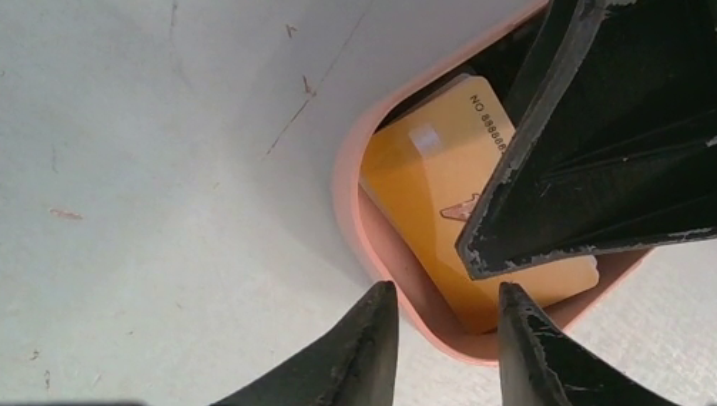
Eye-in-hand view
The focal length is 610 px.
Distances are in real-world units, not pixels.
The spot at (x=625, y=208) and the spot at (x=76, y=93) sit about 0.17 m from each other.
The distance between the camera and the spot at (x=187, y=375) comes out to 0.22 m.
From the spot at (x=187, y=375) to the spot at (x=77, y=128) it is 0.09 m.
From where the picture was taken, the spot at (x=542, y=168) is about 0.15 m away.
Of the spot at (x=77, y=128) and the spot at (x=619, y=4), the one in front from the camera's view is the spot at (x=619, y=4).
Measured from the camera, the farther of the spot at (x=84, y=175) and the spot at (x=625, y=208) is the spot at (x=84, y=175).
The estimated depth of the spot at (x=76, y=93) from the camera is 0.21 m.
